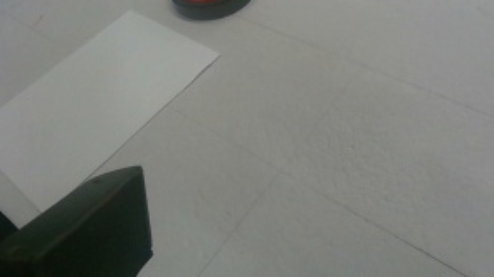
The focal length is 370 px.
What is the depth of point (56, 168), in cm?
22.3
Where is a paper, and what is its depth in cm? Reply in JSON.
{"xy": [49, 136], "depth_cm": 23.7}
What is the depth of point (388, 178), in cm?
19.5
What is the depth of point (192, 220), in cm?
19.5
